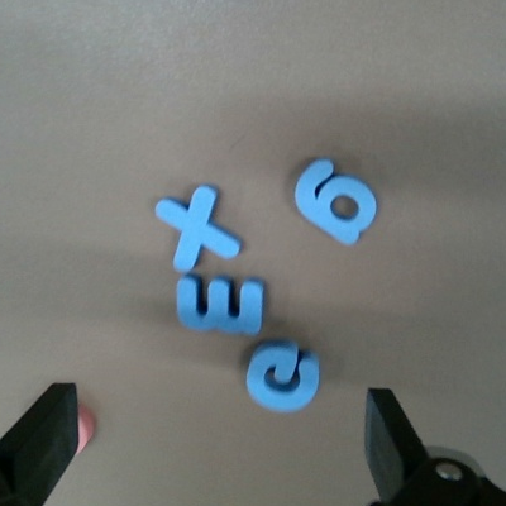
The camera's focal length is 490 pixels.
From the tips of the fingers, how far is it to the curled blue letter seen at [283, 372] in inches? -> 2.2 in.
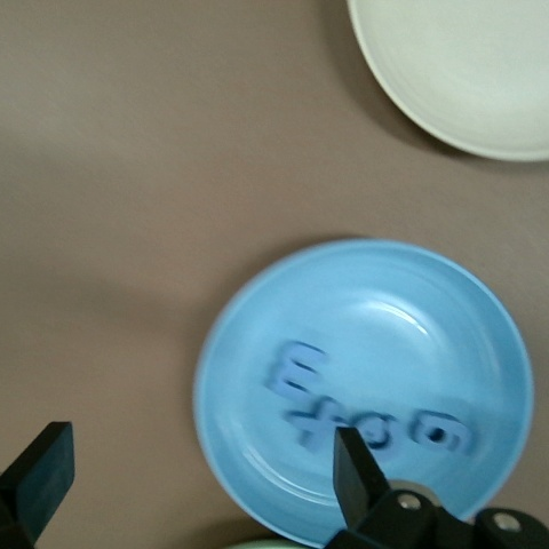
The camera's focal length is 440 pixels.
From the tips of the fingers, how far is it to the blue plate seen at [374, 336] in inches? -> 6.0 in.
